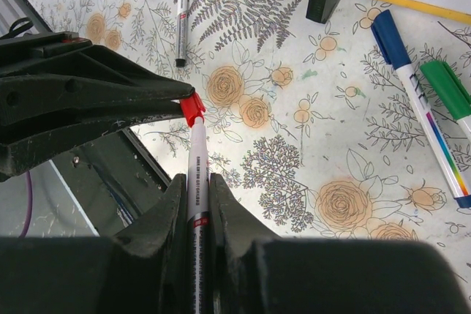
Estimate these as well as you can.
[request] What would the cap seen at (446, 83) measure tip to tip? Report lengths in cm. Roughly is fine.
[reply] Roughly 4 centimetres at its longest.
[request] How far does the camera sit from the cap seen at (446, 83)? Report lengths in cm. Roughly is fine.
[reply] Looks like 20 centimetres.
